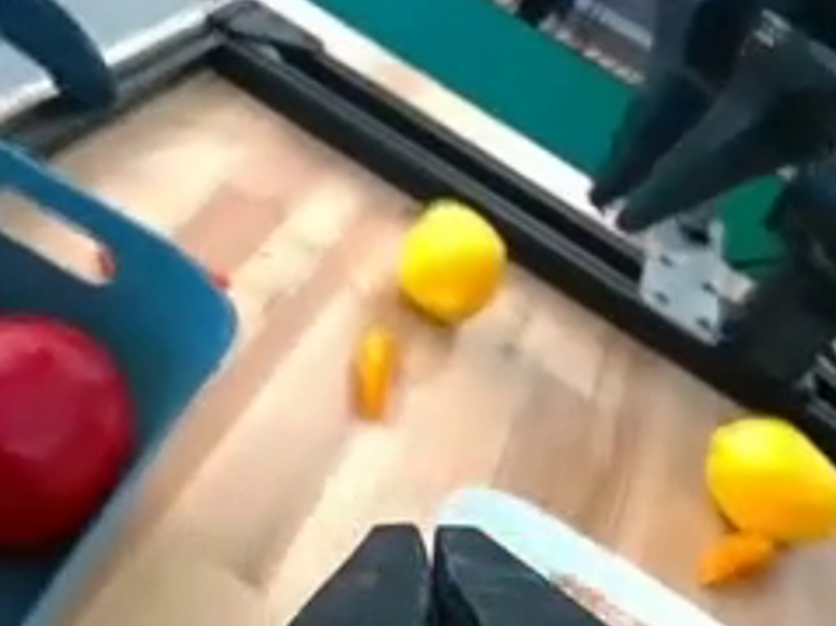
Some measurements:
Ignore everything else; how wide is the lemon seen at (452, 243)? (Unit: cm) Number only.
5.0
